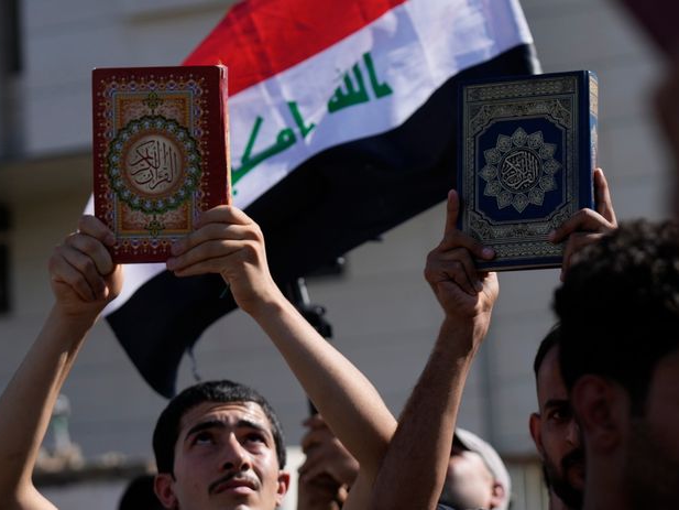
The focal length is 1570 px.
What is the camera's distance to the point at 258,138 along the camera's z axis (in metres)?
5.10

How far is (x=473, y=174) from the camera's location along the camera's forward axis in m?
3.14

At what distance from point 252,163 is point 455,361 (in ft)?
6.67

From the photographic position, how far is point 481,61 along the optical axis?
4.82 metres

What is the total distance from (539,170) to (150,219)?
81 centimetres

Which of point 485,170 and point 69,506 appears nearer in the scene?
point 485,170

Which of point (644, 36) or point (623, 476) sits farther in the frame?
point (623, 476)

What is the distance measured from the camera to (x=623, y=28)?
415 inches

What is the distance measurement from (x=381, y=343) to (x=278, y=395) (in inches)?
33.3

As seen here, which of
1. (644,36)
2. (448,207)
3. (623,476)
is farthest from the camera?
(448,207)

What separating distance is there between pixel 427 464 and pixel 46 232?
9620 mm

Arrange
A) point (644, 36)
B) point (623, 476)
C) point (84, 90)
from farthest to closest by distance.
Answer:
point (84, 90) → point (623, 476) → point (644, 36)

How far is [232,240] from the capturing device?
316 centimetres

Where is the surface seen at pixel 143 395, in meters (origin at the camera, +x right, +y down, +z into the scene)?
(-1.49, 1.07, 11.91)

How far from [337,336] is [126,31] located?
2774mm

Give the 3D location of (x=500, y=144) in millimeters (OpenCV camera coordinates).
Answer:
(321, -220, 3130)

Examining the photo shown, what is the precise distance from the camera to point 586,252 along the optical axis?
210 cm

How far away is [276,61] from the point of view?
5.26m

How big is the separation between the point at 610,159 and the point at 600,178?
760cm

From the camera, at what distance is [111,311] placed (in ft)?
16.3

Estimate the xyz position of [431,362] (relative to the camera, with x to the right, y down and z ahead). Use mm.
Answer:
(185, 215, 3127)

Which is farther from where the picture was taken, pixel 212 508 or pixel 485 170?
pixel 212 508

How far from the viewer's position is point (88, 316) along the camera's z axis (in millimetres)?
3408
